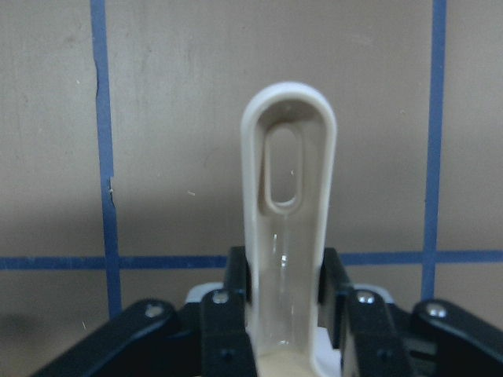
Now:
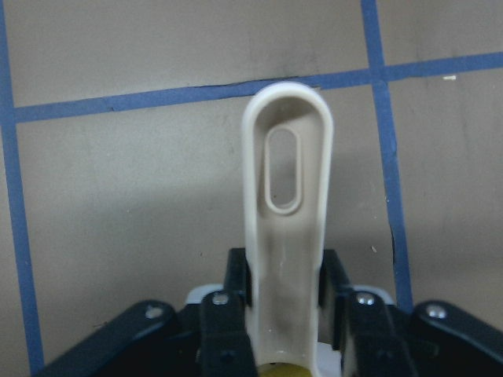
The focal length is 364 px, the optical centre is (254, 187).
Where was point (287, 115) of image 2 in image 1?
moved
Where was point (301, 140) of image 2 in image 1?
moved
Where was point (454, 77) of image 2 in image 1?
out of view
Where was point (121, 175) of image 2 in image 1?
out of view
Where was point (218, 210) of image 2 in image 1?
out of view
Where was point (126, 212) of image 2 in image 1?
out of view
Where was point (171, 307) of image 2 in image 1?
on the gripper
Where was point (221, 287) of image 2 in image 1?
on the gripper
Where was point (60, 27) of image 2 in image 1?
out of view
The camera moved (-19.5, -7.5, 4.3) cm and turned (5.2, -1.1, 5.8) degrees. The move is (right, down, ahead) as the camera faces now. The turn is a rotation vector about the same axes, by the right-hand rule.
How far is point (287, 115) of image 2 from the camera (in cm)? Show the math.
Same point in image 1: it moved, so can't triangulate
Depth ~ 13.8 cm
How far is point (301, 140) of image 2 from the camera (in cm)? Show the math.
Same point in image 1: it moved, so can't triangulate
Depth ~ 14.4 cm
